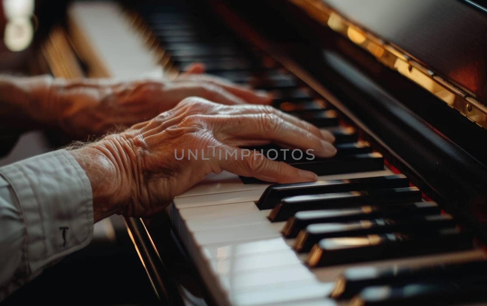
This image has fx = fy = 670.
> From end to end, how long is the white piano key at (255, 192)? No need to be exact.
Probably 136 mm.
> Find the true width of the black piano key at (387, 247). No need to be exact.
Looks like 13 mm.
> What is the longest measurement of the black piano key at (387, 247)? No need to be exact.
My estimate is 90 mm.
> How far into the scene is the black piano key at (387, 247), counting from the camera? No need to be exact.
Estimated at 375 mm.
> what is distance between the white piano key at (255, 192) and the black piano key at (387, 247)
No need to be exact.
Around 94 mm, point to point.
